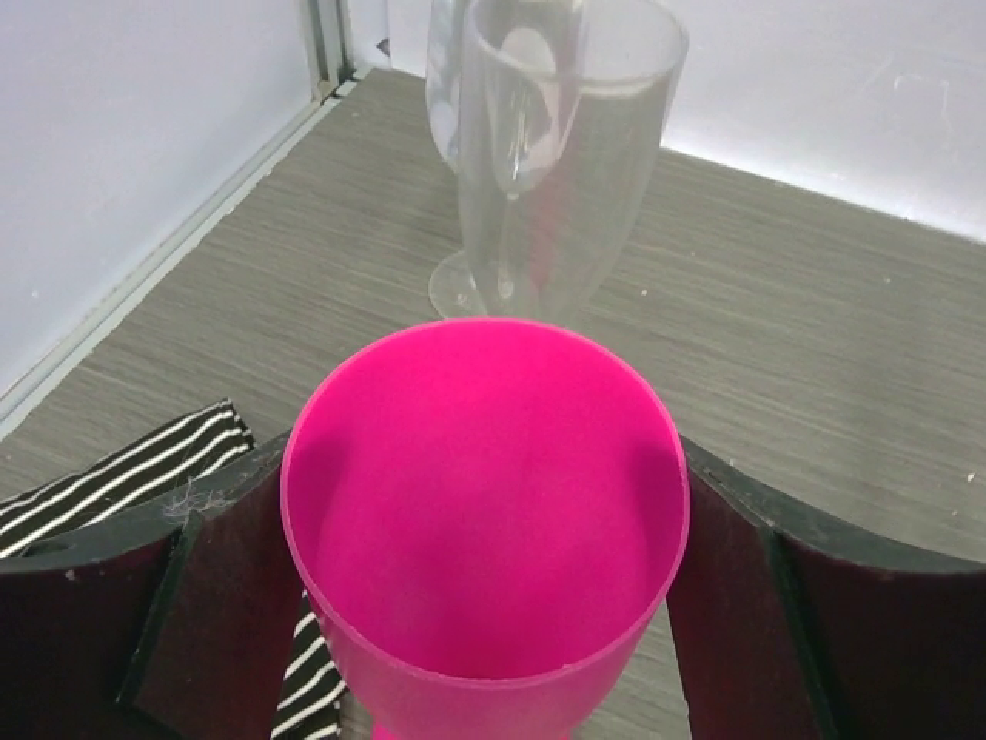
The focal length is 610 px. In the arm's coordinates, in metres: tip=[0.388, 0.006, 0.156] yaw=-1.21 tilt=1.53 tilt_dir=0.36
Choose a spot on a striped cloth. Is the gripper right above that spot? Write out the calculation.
Striped cloth: at (190, 447)
Going straight down, the gripper lands at: (482, 453)
Error right in the image ≈ -0.125 m
Error up in the image ≈ 0.061 m
Image right, in the arm's axes = (cos(yaw), sin(yaw)) = (cos(-1.21), sin(-1.21)) = (0.353, -0.936)
Image up, in the arm's axes = (-sin(yaw), cos(yaw)) = (0.936, 0.353)
Move = error right × image right + error up × image up = -0.125 × (0.353, -0.936) + 0.061 × (0.936, 0.353) = (0.013, 0.139) m
Goal = tip + move = (0.388, 0.006) + (0.013, 0.139) = (0.401, 0.145) m
Length of the move = √(0.013² + 0.139²) = 0.140 m
Lined up (within 0.02 m)? 0.140 ≥ 0.02, so no
